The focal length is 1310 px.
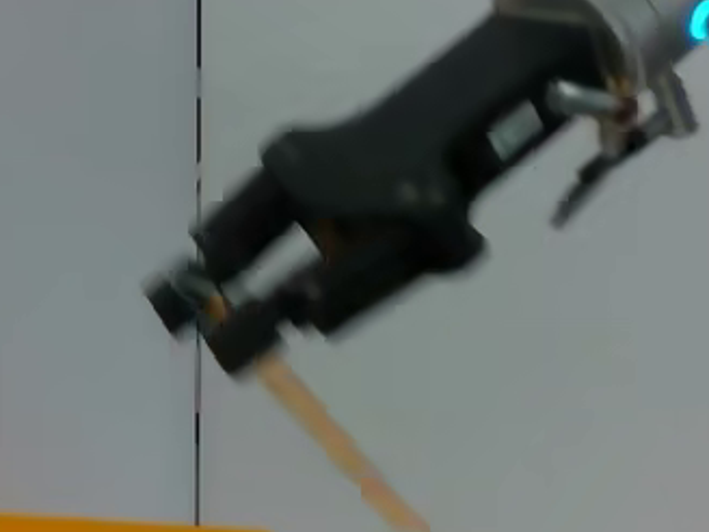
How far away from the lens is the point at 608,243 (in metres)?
0.852

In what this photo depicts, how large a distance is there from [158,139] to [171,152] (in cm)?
1.9

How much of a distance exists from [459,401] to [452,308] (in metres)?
0.061

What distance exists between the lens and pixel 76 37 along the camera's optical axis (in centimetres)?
78.8

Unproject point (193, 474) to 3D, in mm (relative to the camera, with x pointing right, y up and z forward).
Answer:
(-113, -148, 927)

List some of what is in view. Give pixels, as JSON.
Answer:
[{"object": "ruler", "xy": [366, 474]}]

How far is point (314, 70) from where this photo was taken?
91.2 centimetres

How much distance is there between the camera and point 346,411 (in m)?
0.900

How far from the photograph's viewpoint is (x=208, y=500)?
928 mm

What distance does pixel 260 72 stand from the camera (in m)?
0.923

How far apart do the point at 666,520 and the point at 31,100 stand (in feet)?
1.507

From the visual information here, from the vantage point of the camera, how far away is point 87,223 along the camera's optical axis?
0.798 metres

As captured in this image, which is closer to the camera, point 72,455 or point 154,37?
point 72,455

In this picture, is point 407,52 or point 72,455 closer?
point 72,455

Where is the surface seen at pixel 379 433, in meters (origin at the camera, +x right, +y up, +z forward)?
(0.016, -0.112, 0.892)

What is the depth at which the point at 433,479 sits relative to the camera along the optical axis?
0.880 meters

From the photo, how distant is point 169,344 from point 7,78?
0.245 m
